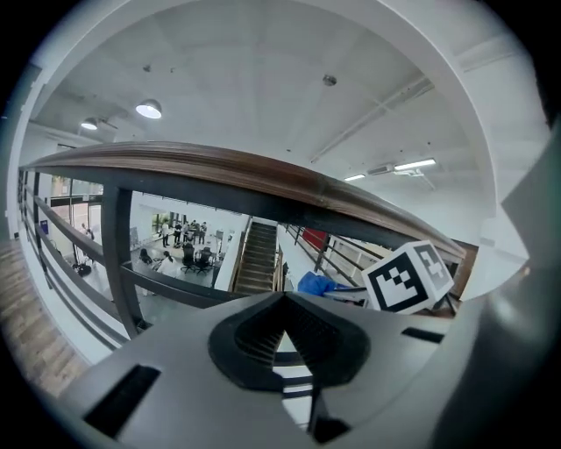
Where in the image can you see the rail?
(218, 167)

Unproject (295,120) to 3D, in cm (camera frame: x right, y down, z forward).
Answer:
(38.5, -315.4, 337.4)

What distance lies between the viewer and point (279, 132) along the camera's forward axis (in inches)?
167.91

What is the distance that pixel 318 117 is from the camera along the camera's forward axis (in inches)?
116.54

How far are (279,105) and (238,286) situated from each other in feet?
17.862

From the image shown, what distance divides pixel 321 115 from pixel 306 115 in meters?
0.425

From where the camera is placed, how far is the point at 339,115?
2.637 meters

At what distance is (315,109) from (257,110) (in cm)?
171.7

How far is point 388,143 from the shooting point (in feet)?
8.890

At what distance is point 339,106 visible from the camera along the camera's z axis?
2335mm

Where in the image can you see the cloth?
(316,284)

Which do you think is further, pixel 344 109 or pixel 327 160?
pixel 327 160

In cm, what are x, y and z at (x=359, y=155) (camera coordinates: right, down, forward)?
(271.9, -246.4, 399.5)

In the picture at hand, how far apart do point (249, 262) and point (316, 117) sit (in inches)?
200.52

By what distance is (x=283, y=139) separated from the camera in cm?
471.3

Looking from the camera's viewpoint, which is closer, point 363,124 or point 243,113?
point 363,124

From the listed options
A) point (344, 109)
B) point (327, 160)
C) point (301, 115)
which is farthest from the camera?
point (327, 160)

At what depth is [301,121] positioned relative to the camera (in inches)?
132.29

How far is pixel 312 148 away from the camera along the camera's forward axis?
15.961ft
